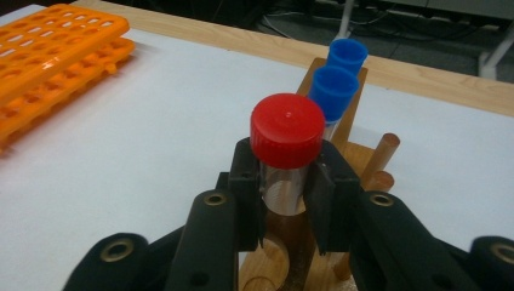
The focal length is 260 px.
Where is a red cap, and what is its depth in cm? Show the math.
Pixel: (287, 119)
Edges: (284, 169), (289, 94)
Apparent size = √((289 - 284)² + (169 - 94)²) = 75 px
Actual size ≈ 2.4 cm
Distance = focal length · actual size / apparent size = 260 · 2.4 / 75 = 8.3 cm
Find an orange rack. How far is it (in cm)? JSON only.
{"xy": [63, 46], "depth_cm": 26.8}
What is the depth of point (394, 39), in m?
1.561
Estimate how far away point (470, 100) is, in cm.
30.0
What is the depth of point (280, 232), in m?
0.108
